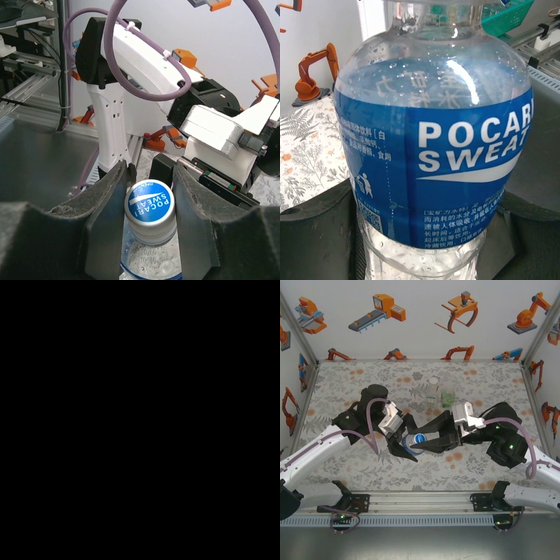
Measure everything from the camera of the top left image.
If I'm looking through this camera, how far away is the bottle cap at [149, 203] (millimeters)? In this image, the depth of the bottle cap at [149, 203] is roughly 124 mm.
